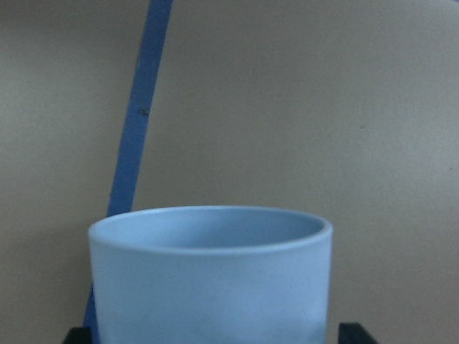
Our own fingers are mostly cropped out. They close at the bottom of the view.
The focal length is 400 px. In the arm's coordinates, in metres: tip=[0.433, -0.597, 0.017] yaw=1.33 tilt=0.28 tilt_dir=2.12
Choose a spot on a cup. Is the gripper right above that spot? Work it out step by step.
Cup: at (212, 301)
Where the gripper would land: (212, 335)
Offset right in the image ≈ -0.013 m
Offset up in the image ≈ 0.023 m
Image right, in the arm's axes = (cos(yaw), sin(yaw)) = (cos(1.33), sin(1.33)) = (0.238, 0.971)
Image up, in the arm's axes = (-sin(yaw), cos(yaw)) = (-0.971, 0.238)
Move = offset right × image right + offset up × image up = -0.013 × (0.238, 0.971) + 0.023 × (-0.971, 0.238) = (-0.025, -0.007) m
Target = tip + move = (0.433, -0.597) + (-0.025, -0.007) = (0.408, -0.604) m
Length of the move = √((-0.025)² + (-0.007)²) = 0.026 m
Lined up (within 0.02 m)? 0.026 ≥ 0.02, so no
